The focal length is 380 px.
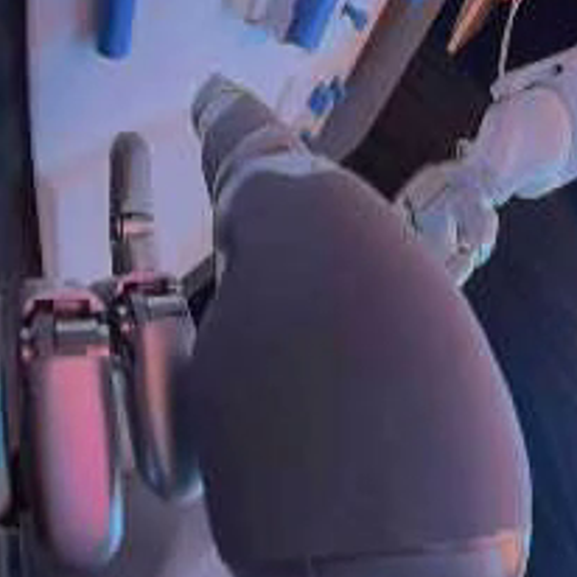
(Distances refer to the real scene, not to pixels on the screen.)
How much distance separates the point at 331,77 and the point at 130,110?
0.266 m

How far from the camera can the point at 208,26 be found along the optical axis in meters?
0.171

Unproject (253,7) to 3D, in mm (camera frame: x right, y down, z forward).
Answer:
(-14, -115, 171)

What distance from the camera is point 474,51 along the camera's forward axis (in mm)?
1954

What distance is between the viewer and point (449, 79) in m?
1.881

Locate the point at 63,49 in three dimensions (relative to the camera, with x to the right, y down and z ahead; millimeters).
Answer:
(-81, -71, 109)

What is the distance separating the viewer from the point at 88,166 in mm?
163

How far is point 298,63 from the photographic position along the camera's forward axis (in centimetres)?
28.4

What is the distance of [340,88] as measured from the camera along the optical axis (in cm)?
37.6

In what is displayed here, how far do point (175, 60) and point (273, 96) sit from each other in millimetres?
132

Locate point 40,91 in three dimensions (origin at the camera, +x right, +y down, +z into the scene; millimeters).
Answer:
(-91, -59, 112)

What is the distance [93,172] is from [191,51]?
7.2 centimetres

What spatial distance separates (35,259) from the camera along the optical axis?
174 millimetres

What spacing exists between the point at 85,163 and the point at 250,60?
12.2 cm

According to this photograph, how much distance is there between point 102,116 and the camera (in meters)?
0.150

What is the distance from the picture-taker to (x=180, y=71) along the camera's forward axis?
6.92 inches

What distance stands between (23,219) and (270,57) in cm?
18.2
